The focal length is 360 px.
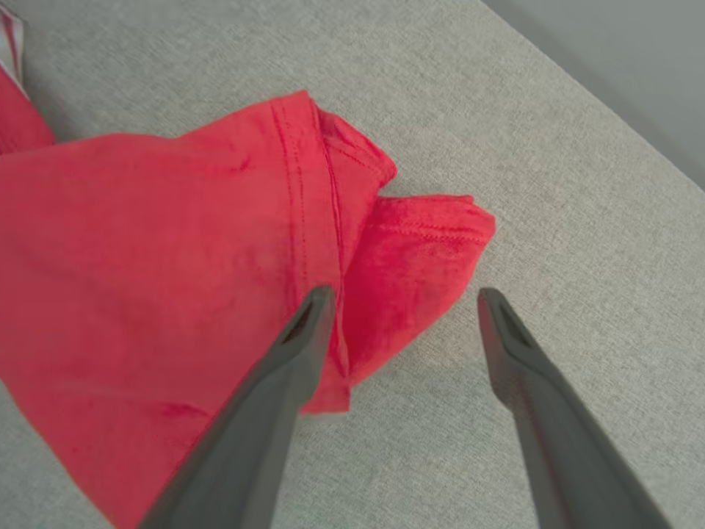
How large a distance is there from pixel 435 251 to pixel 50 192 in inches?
5.75

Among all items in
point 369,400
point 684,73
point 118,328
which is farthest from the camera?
point 684,73

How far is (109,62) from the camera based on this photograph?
18.2 centimetres

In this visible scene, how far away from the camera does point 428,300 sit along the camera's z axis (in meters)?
0.155

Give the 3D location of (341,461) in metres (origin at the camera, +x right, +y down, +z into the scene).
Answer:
(-0.006, 0.098, 0.181)

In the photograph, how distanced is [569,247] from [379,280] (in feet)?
0.397

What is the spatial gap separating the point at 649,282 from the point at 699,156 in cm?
25.9

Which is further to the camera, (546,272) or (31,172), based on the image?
(546,272)

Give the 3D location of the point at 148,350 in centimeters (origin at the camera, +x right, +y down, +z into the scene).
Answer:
(-7.1, 3.0, 13.2)

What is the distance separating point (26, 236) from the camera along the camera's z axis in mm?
130

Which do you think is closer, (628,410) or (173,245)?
(173,245)

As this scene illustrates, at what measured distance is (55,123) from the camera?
0.179 m

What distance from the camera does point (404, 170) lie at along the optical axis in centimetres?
19.0

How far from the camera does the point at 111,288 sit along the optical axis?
0.132 m

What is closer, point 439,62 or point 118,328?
point 118,328

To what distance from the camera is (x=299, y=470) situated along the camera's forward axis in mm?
179

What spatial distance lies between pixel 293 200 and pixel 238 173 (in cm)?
2.5

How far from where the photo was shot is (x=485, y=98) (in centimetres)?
20.1

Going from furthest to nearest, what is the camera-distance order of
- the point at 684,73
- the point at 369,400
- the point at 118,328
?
the point at 684,73, the point at 369,400, the point at 118,328

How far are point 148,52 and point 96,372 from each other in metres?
0.151

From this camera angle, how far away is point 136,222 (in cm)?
13.7

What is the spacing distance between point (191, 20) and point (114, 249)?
0.423ft

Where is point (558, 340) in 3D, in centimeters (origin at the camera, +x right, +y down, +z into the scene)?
(11.5, 4.3, 19.0)
